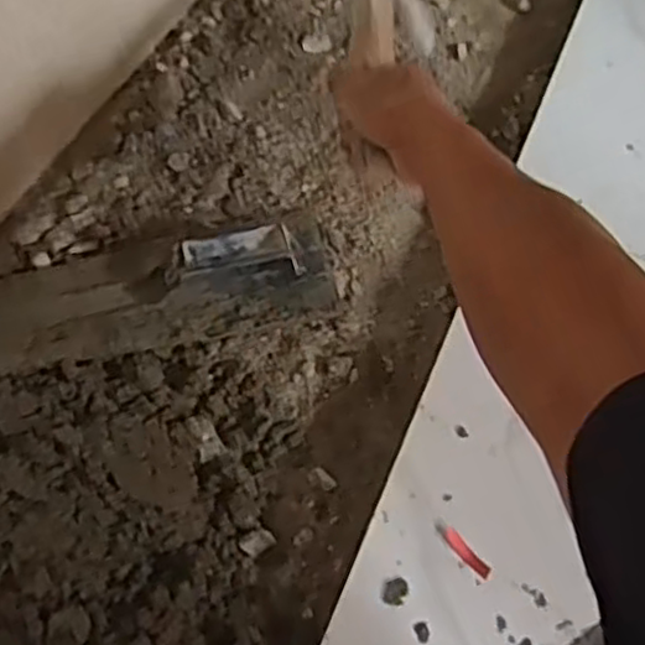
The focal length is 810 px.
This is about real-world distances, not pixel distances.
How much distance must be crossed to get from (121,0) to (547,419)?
0.618m

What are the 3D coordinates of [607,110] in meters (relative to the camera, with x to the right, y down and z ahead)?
(0.277, -0.206, 0.770)

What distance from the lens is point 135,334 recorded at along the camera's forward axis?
68.0 cm

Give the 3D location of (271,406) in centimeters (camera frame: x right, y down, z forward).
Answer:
(-4.2, 7.0, 69.2)

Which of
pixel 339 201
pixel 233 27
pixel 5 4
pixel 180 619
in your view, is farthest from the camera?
pixel 233 27

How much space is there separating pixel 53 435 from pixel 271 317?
0.646ft

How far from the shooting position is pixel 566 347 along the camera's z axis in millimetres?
327

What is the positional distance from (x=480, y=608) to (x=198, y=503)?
223 mm

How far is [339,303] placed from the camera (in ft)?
2.371

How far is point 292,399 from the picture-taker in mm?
698

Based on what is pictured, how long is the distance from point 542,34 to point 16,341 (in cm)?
61.2

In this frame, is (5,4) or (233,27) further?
(233,27)

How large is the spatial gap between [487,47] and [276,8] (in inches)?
9.17

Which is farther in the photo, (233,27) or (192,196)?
(233,27)

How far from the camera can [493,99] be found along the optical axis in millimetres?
828

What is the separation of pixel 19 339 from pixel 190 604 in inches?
9.97

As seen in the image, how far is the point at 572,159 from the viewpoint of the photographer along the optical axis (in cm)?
75.1

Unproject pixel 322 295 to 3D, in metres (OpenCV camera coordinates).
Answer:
(0.000, -0.024, 0.720)

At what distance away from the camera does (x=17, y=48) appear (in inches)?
27.28

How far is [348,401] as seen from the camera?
690mm

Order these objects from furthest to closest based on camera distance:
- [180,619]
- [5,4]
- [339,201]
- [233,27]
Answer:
[233,27]
[339,201]
[5,4]
[180,619]

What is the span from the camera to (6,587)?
601 mm

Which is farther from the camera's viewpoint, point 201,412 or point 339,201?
point 339,201
